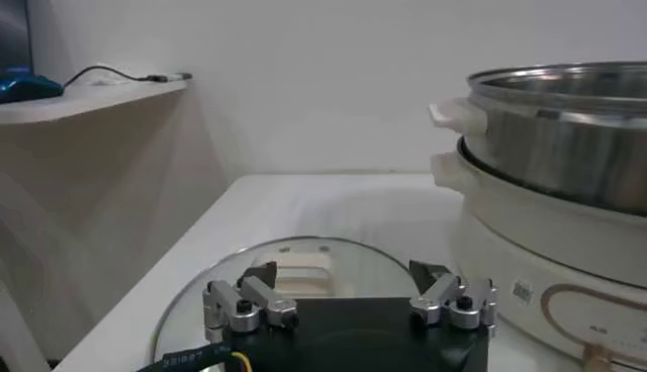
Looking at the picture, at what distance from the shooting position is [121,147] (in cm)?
75.2

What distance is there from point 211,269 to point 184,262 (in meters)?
0.049

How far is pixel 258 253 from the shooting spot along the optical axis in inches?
17.83

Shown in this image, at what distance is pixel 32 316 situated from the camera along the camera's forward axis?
3.386 ft

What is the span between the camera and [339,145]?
2.277 ft

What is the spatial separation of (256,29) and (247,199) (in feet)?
1.054

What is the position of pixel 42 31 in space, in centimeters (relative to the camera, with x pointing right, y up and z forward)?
(-58.6, 32.4, 68.0)

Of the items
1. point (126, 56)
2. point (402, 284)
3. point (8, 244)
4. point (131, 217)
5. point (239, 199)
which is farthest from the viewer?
point (8, 244)

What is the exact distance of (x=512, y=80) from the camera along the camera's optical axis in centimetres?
38.8

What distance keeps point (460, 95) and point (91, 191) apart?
0.871 meters

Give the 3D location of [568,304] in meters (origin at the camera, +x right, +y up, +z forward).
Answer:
(0.192, -0.092, 0.261)

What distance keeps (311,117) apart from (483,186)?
439 mm

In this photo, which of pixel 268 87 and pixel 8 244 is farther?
pixel 8 244

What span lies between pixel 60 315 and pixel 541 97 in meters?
1.328

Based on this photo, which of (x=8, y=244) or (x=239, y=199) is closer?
(x=239, y=199)

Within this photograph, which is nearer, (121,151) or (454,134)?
(454,134)

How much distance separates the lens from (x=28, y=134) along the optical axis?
2.517 ft

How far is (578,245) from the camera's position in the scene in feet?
0.801

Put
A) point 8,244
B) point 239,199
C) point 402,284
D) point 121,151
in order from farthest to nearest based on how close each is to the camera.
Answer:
point 8,244, point 121,151, point 239,199, point 402,284

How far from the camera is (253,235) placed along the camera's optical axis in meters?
0.505

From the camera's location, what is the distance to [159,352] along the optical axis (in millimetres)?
312

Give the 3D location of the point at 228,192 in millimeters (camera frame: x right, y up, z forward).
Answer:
(-194, -7, 658)

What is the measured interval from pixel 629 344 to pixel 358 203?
38.5 centimetres
